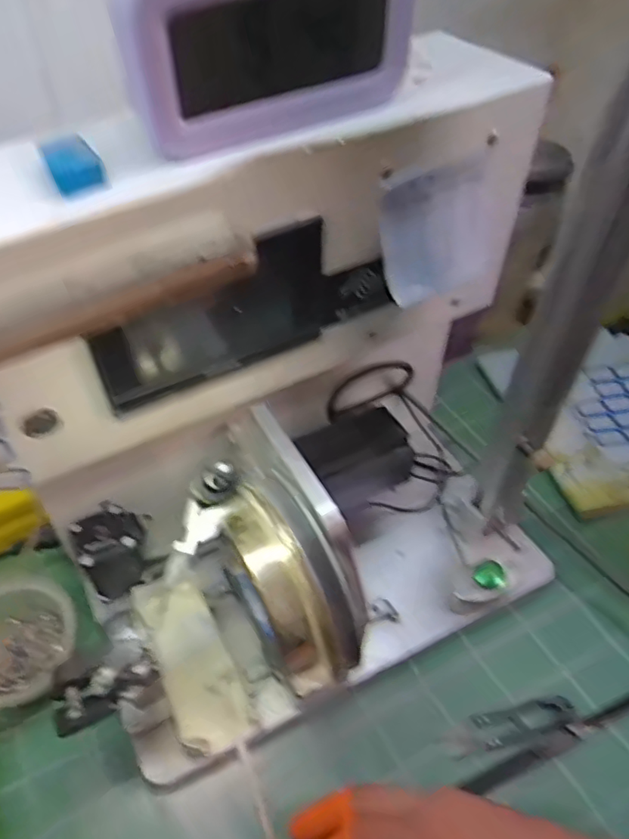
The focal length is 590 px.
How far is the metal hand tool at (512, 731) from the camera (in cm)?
41.7
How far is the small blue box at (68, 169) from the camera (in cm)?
27.7
